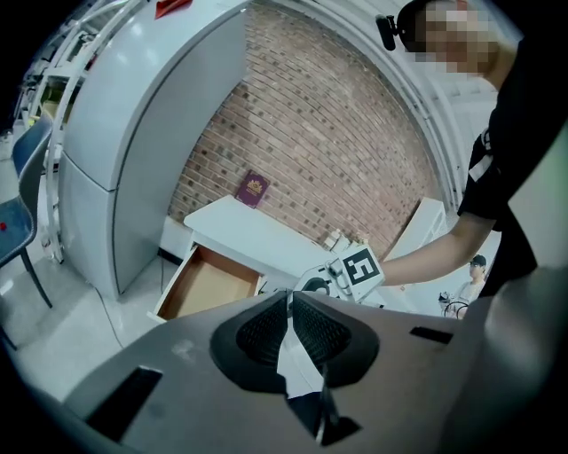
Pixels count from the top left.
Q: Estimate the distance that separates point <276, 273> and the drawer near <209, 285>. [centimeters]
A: 28.5
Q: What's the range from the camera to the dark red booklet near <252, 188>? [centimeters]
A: 85.6
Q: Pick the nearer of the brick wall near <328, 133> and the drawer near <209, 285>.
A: drawer
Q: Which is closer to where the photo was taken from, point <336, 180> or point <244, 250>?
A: point <244, 250>
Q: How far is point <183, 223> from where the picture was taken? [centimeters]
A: 87.1
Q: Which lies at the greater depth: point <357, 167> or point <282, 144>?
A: point <357, 167>
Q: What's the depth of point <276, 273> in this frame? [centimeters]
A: 47.9
